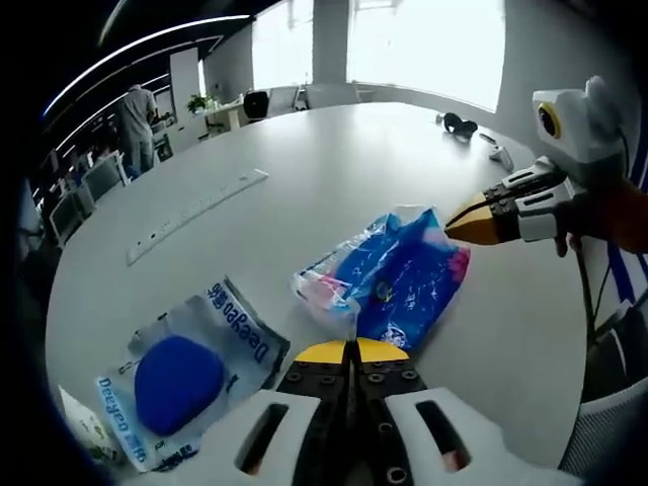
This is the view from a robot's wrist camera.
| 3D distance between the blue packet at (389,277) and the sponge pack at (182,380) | 18.7 centimetres |
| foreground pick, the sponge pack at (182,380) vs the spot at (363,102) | the sponge pack at (182,380) |
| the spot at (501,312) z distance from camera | 16.9 centimetres |
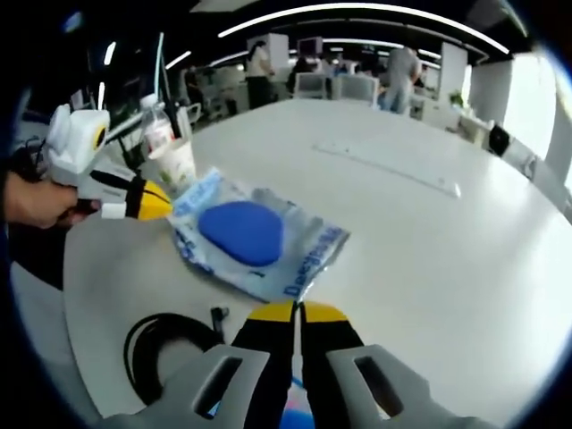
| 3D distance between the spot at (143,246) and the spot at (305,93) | 272.6 centimetres |
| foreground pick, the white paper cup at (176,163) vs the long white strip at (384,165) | the white paper cup |
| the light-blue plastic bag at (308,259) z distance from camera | 16.7 centimetres |
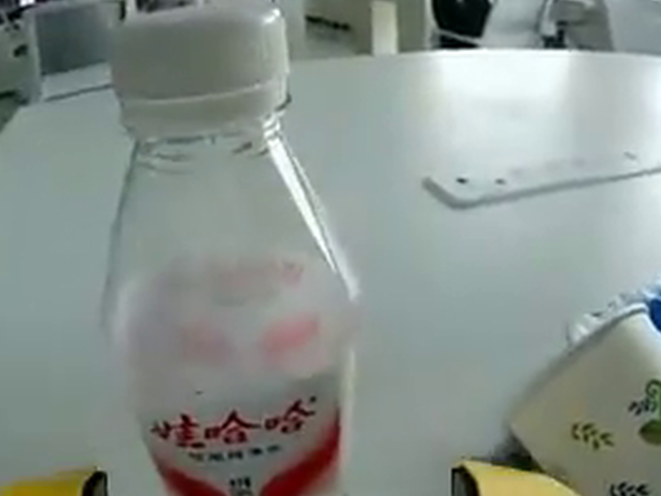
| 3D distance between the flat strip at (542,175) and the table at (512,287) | 19.1 centimetres |
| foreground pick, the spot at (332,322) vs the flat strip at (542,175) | the spot at (332,322) |
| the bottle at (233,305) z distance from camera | 9.5 centimetres |
